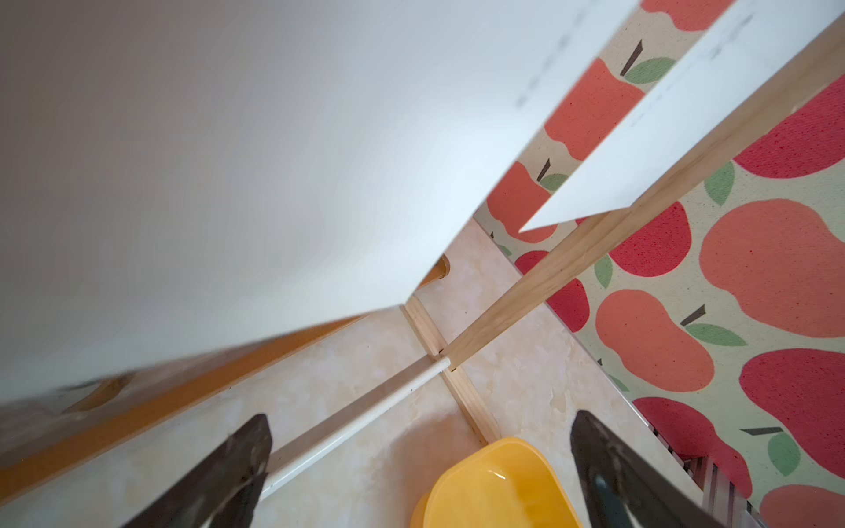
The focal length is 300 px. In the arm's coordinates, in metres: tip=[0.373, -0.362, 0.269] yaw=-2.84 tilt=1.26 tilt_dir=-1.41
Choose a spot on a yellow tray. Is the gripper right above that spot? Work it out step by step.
Yellow tray: pixel (500, 488)
Where the gripper would land: (306, 512)
Gap right in the image: about 0.207 m
Gap up in the image: about 0.026 m
Image right, in the arm's axes = (cos(yaw), sin(yaw)) = (cos(-2.84), sin(-2.84)) = (-0.955, -0.297)
Image up, in the arm's axes = (-sin(yaw), cos(yaw)) = (0.297, -0.955)
Move = gap right * image right + gap up * image up = 0.207 * (-0.955, -0.297) + 0.026 * (0.297, -0.955) = (-0.190, -0.086) m
Target = tip + move = (0.373, -0.362) + (-0.190, -0.086) = (0.183, -0.448) m
Length of the move = sqrt((-0.190)^2 + (-0.086)^2) = 0.209 m
Lined up (within 0.02 m)? 0.209 >= 0.02, so no
